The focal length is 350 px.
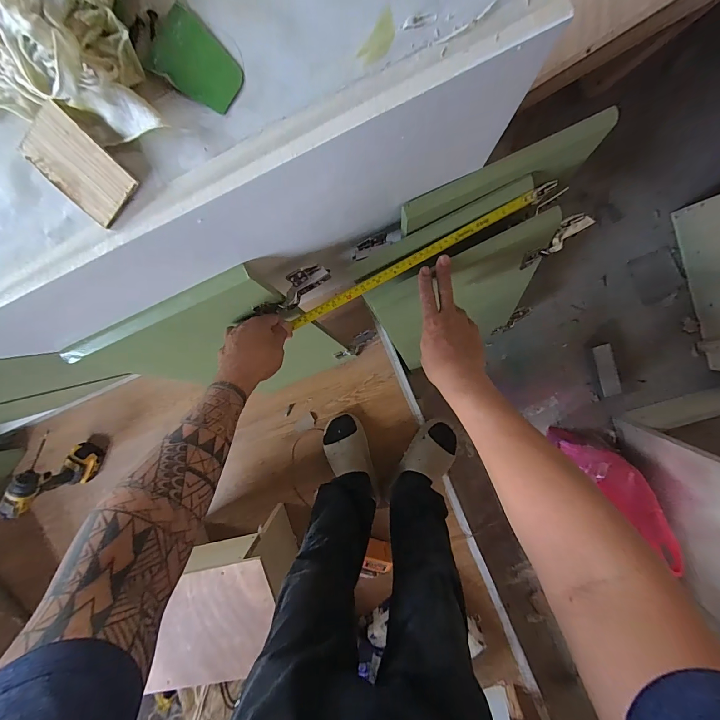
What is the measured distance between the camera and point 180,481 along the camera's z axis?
0.33 metres

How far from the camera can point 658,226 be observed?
0.98 meters

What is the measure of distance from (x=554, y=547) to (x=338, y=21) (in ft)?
1.39

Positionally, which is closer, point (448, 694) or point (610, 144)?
point (448, 694)

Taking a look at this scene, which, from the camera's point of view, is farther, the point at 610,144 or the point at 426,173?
the point at 610,144

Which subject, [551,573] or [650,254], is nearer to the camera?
[551,573]

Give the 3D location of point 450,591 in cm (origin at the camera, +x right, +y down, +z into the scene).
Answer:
(15.0, 38.4, 58.6)

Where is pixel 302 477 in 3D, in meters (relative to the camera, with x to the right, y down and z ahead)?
(-0.179, 0.363, 1.090)

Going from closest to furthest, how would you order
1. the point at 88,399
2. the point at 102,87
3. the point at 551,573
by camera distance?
1. the point at 102,87
2. the point at 551,573
3. the point at 88,399

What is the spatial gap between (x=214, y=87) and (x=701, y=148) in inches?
48.72

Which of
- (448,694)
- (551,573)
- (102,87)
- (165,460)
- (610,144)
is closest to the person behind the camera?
(102,87)

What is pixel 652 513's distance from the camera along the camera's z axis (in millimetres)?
776

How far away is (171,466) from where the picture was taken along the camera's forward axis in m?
0.33

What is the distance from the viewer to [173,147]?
0.848ft

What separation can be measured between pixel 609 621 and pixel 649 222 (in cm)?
113.1

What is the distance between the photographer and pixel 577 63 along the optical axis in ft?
2.39

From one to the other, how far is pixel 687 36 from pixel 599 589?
1211 millimetres

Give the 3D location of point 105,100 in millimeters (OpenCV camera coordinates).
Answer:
(-174, -177, 240)

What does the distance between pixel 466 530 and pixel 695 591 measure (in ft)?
1.95

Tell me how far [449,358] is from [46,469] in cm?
123.3

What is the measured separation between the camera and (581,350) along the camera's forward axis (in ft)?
3.36

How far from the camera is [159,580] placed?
0.30 metres

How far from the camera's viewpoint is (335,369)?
1.04m
